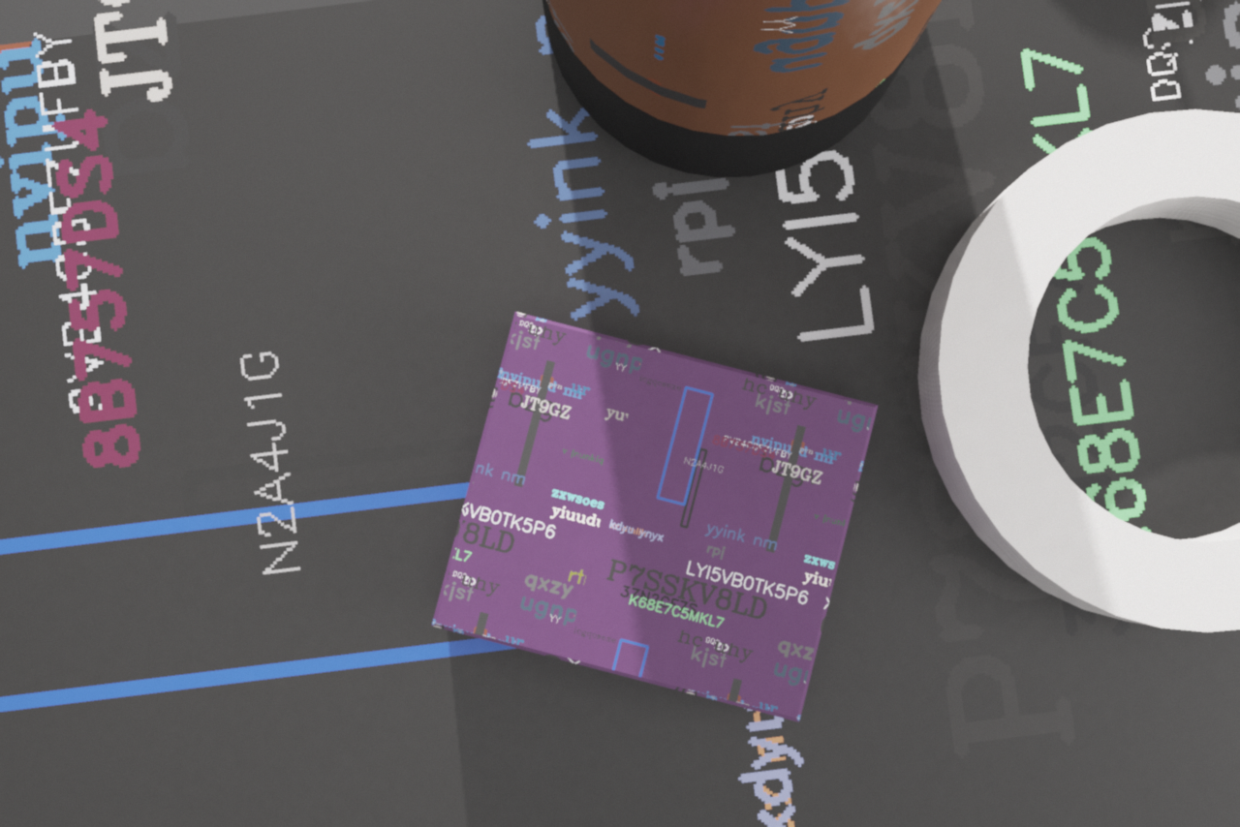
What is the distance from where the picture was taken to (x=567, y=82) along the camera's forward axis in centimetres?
36.8

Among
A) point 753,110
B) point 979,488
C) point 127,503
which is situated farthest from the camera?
point 127,503

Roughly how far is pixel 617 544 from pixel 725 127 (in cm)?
9.1

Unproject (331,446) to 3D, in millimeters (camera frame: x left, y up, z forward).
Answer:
(67, -8, 363)

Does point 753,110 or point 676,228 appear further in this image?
point 676,228

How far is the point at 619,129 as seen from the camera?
0.356 metres

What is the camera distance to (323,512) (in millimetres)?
362

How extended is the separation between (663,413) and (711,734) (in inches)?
3.09

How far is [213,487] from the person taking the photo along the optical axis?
1.189ft

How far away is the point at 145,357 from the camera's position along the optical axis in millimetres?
365

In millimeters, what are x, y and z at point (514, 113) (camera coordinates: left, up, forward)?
(25, 71, 369)

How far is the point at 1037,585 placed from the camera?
0.359 m

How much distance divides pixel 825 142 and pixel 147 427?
17.1cm

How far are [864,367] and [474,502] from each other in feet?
0.322

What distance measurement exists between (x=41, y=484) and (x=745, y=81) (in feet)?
0.629

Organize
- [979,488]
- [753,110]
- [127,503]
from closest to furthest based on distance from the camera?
[753,110] < [979,488] < [127,503]

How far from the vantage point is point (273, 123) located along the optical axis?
36.8cm

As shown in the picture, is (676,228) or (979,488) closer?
(979,488)

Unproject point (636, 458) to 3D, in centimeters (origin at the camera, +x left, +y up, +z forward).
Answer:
(-0.4, -1.0, 33.4)

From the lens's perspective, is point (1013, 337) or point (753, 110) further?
point (1013, 337)

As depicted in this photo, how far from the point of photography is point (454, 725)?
35.8cm

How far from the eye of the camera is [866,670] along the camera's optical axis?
1.178ft
